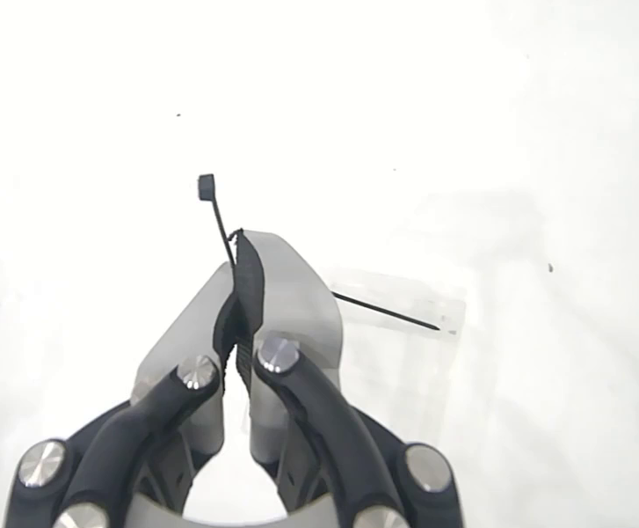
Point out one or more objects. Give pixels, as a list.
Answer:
- clear plastic bag [424, 304]

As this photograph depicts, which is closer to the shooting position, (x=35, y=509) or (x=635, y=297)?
(x=35, y=509)

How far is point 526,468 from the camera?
22.3cm

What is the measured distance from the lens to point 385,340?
23.8cm

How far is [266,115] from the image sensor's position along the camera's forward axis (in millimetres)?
257

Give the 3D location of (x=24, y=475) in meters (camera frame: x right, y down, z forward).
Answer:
(-0.048, 0.035, 0.056)

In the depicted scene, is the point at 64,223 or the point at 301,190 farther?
the point at 64,223

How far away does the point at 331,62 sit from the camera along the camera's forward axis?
0.251 meters

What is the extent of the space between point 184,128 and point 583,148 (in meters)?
0.229

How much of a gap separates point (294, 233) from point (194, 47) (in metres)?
0.152

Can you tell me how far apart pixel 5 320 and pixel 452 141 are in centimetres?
36.0

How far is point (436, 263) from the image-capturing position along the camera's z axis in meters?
0.236

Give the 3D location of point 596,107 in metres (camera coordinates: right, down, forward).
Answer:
(0.133, -0.077, 0.227)

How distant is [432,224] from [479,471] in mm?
132

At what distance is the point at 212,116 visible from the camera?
26.5 cm

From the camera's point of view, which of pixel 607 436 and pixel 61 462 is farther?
pixel 607 436

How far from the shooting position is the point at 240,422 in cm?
25.0

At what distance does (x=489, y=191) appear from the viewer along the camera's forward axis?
0.234m
